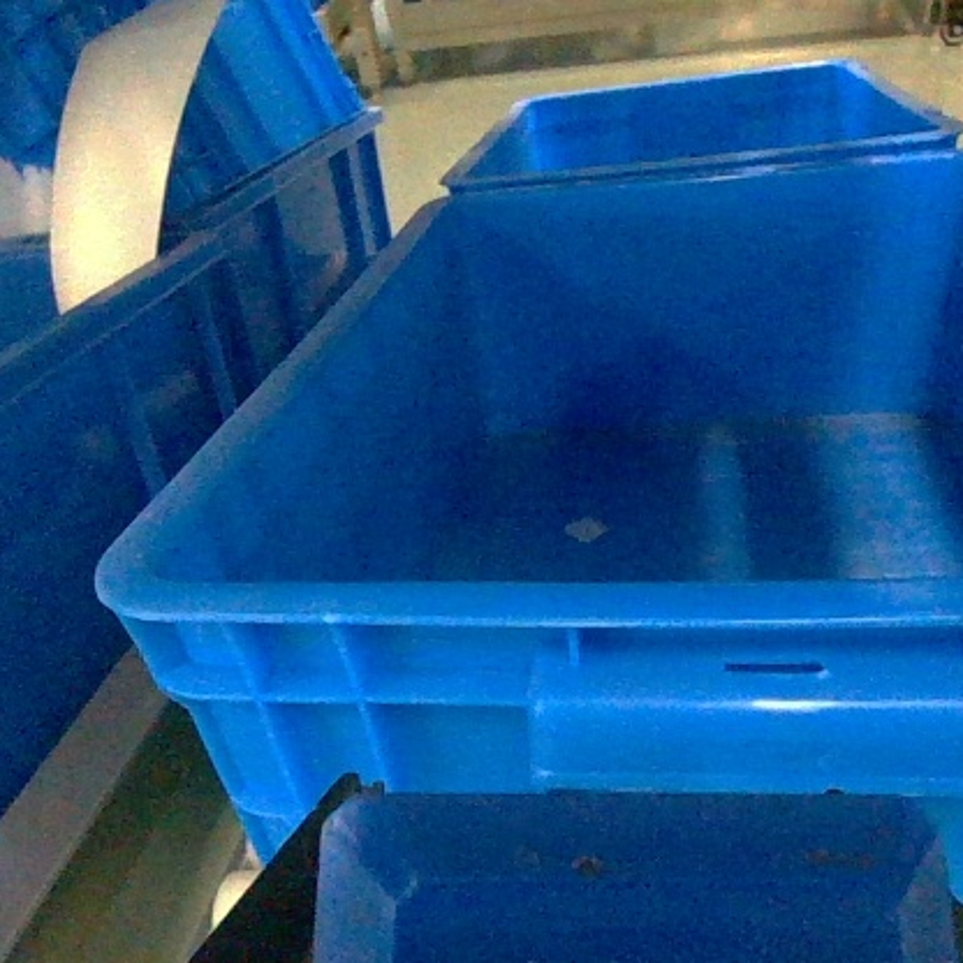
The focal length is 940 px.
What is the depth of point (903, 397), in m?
0.574
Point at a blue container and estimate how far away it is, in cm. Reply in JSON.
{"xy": [825, 109], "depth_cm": 85.0}
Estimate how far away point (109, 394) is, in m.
0.456
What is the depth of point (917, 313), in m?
0.547
